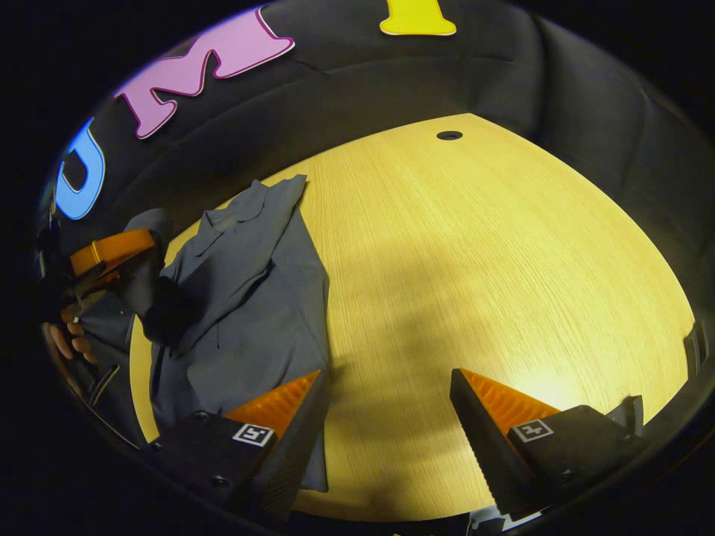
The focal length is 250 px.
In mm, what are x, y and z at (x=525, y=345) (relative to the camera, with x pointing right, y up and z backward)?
(145, -78, -161)

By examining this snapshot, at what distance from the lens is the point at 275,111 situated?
1.204 ft

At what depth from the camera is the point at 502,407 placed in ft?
0.251

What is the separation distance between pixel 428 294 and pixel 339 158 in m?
0.407

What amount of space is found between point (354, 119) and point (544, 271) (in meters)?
0.507

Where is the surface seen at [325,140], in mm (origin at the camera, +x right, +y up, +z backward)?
(-85, 340, -488)

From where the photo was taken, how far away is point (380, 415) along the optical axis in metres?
0.176

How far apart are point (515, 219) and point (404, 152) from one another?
0.273 metres

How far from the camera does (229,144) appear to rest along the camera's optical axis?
15.82 inches

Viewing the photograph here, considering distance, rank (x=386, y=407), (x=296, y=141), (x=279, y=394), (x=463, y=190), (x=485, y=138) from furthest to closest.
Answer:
(x=296, y=141)
(x=485, y=138)
(x=463, y=190)
(x=386, y=407)
(x=279, y=394)

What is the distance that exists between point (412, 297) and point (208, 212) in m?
0.573

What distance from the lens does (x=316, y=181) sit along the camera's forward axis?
1.476 ft

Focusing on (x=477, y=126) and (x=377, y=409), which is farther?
(x=477, y=126)

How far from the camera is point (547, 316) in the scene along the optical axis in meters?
0.166

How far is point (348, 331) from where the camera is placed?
238 mm

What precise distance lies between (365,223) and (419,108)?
403mm

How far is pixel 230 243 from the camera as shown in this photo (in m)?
0.422

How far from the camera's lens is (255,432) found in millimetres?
63

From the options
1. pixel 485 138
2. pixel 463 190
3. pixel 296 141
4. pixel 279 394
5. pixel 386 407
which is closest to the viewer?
pixel 279 394

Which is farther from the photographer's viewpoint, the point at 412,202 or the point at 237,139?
the point at 237,139

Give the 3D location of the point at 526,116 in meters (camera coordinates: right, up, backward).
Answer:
(0.461, 0.507, -0.418)

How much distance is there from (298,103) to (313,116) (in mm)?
55

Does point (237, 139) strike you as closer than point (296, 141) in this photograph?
Yes
